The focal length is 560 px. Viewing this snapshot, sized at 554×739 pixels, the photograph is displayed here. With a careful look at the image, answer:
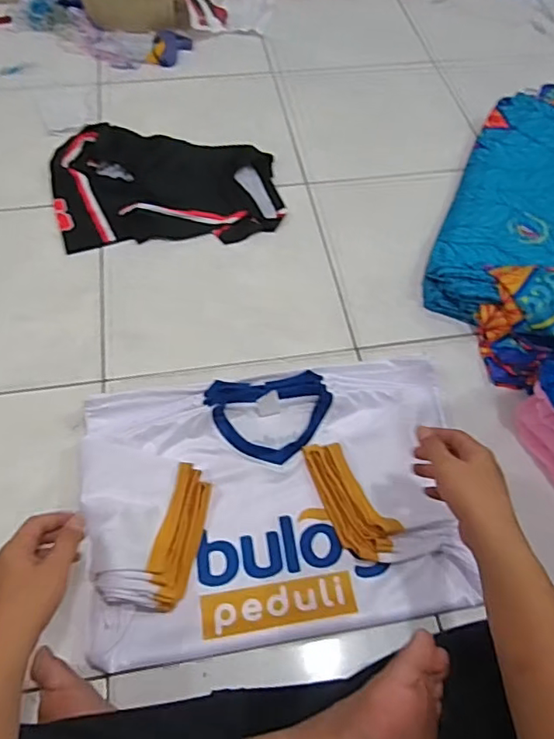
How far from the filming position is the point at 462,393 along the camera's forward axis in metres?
0.86

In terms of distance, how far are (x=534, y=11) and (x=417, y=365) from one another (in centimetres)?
140.0

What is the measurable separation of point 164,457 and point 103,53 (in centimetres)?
106.7

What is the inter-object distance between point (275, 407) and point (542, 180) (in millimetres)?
717

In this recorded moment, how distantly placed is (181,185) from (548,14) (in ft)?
4.28

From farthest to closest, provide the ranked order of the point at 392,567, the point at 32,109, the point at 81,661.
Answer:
1. the point at 32,109
2. the point at 392,567
3. the point at 81,661

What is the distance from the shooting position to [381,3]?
4.979 feet

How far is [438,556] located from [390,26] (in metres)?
1.37

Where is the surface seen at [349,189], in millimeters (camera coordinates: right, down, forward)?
(144, -358, 1109)

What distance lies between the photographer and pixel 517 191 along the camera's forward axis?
41.67 inches

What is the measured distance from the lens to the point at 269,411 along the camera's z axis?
2.600 ft

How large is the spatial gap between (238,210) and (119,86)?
0.52 meters

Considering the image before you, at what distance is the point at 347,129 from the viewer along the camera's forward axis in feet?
3.99

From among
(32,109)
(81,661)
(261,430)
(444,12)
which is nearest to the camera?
(81,661)

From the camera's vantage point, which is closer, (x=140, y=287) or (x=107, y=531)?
(x=107, y=531)

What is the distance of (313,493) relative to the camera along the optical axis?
29.41 inches

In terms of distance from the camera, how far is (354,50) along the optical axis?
1.39 metres

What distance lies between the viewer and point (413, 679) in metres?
0.49

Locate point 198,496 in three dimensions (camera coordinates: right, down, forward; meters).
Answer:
(-0.102, 0.164, 0.718)

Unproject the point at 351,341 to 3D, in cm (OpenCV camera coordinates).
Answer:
(12.1, -4.5, 90.8)

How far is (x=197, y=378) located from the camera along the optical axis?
33.57 inches

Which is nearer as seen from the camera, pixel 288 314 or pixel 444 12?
pixel 288 314

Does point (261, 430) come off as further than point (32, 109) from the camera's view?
No
